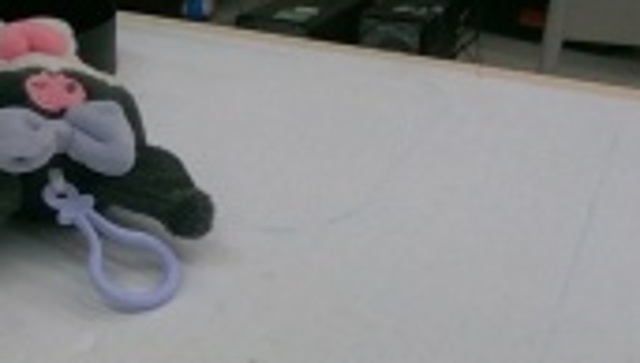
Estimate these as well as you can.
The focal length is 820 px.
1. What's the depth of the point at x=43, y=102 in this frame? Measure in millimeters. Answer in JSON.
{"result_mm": 244}
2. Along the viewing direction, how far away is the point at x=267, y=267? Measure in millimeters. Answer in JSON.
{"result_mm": 252}
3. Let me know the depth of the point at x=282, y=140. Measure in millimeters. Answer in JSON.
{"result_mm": 345}
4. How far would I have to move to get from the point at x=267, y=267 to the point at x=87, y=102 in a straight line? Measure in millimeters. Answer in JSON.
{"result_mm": 76}
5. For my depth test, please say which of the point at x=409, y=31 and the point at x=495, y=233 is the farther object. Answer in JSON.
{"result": "point at x=409, y=31"}
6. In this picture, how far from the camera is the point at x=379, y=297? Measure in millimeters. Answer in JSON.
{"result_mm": 242}
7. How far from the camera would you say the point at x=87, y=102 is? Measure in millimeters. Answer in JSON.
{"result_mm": 246}
